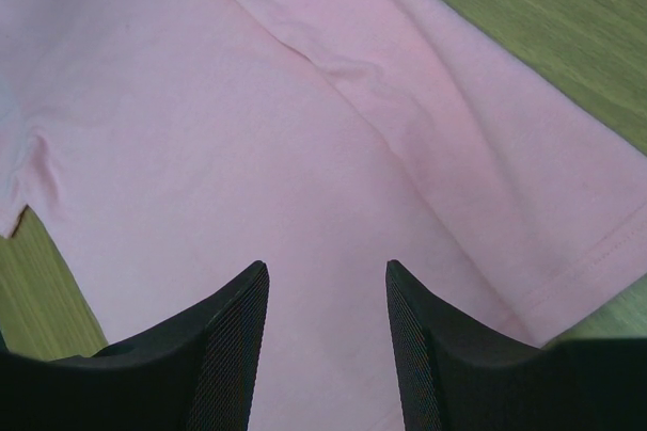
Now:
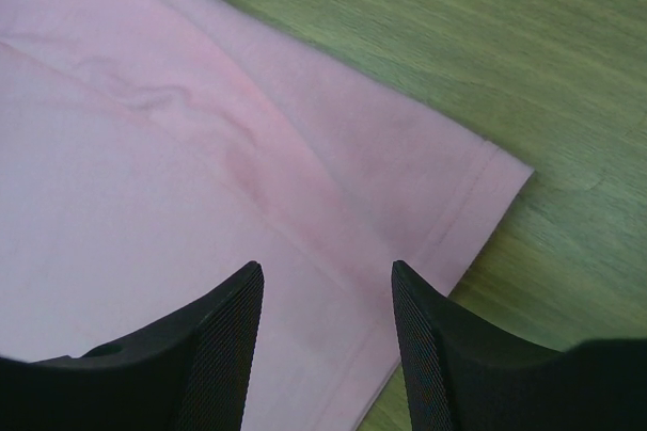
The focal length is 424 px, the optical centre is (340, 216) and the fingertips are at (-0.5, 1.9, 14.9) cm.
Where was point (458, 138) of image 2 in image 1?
[645, 171]
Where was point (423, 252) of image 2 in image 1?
[580, 265]
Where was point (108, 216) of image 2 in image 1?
[262, 160]
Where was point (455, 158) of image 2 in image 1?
[637, 187]
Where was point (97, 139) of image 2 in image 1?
[276, 91]
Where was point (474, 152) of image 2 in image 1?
out of view
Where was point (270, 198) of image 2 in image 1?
[435, 181]
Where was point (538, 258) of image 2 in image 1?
out of view
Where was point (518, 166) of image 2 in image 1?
out of view
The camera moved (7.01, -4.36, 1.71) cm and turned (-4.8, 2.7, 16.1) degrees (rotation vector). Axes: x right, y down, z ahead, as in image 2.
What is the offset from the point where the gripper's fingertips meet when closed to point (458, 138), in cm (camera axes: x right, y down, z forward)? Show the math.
Match in image 1: (645, 171)
Lens distortion: small
Without the rotation = (645, 171) rotated by (4.8, -2.7, -16.1) degrees = (593, 57)
Parallax in x = 593 - 458 = 135 px
Pixels from centre = 593 - 340 = 253 px
Depth = (focal length × move right - pixels from centre × move ahead) / parallax = (424 × 7.01 - 253 × 1.71) / 135 = (2972.24 - 432.63) / 135 = 2539.61 / 135 = 18.8 cm
Right of the camera = (x - centre x) × depth / focal length = (458 - 340) × 18.8 / 424 = 5.2 cm
Down from the camera = (y - centre y) × depth / focal length = (138 - 216) × 18.8 / 424 = -3.5 cm
From the fingertips = (right, down, depth) - fingertips = (5.2, -3.5, 18.8) - (-0.5, 1.9, 14.9) = (5.7, -5.4, 3.9) cm
Between the fingers? no
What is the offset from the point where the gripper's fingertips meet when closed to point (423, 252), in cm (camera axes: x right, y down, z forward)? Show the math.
Match in image 1: (580, 265)
Lens distortion: small
Without the rotation = (580, 265) rotated by (4.8, -2.7, -16.1) degrees = (554, 165)
Parallax in x = 554 - 423 = 131 px
Pixels from centre = 554 - 340 = 214 px
Depth = (focal length × move right - pixels from centre × move ahead) / parallax = (424 × 7.01 - 214 × 1.71) / 131 = (2972.24 - 365.94) / 131 = 2606.3 / 131 = 19.9 cm
Right of the camera = (x - centre x) × depth / focal length = (423 - 340) × 19.9 / 424 = 3.9 cm
Down from the camera = (y - centre y) × depth / focal length = (252 - 216) × 19.9 / 424 = 1.7 cm
From the fingertips = (right, down, depth) - fingertips = (3.9, 1.7, 19.9) - (-0.5, 1.9, 14.9) = (4.4, -0.2, 5.0) cm
Between the fingers? no
